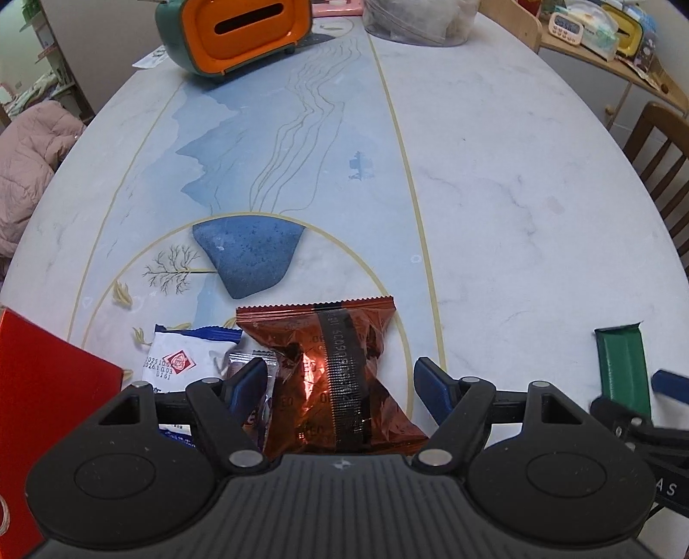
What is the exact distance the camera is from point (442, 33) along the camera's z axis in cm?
35.6

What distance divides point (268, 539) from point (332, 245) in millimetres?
194

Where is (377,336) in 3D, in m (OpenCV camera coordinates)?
(0.018, 0.025, 0.159)

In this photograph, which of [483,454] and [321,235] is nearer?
[483,454]

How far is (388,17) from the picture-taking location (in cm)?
35.5

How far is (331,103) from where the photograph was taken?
302 millimetres

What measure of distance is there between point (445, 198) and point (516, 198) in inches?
2.52

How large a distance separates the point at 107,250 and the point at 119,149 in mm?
170

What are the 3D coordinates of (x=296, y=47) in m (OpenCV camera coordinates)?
(-0.069, -0.366, 0.390)

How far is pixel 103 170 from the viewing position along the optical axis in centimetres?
29.0

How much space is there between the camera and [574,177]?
0.244 metres

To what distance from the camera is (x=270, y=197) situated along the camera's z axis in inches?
9.60

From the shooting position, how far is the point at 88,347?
0.631 feet

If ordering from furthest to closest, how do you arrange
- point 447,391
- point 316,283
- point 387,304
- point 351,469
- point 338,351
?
point 316,283 → point 387,304 → point 338,351 → point 447,391 → point 351,469

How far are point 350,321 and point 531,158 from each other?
0.253 m

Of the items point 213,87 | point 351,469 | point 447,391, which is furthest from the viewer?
point 213,87

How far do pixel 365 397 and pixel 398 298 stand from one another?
0.089 m

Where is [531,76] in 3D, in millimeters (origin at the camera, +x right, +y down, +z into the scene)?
(284, -313, 341)

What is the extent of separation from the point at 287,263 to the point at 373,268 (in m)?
0.057

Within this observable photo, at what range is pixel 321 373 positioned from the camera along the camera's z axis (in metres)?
0.129

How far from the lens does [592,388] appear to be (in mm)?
160

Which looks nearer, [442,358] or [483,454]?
[483,454]

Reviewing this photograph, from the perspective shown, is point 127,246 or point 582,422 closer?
point 582,422
